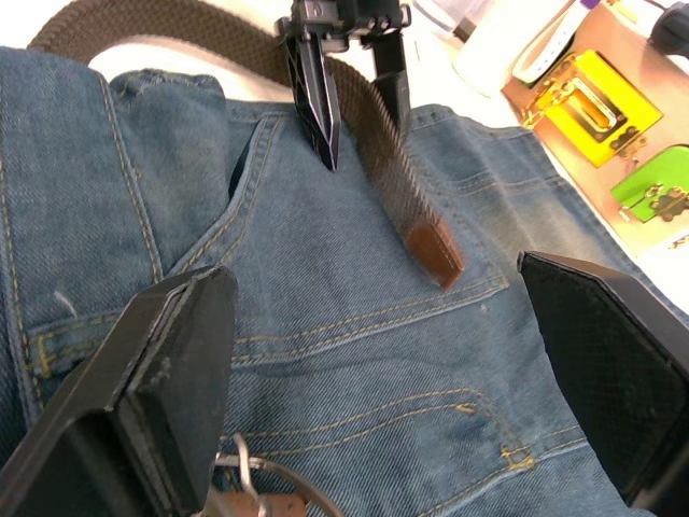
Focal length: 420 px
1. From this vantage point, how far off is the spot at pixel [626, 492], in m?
Around 0.07 m
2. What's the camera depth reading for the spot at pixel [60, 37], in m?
Around 0.18 m
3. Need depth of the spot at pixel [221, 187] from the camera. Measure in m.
Around 0.18 m
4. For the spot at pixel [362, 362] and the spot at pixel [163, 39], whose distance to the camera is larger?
The spot at pixel [163, 39]
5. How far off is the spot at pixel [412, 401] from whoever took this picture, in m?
Around 0.17 m
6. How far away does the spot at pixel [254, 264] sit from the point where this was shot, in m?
Around 0.16 m
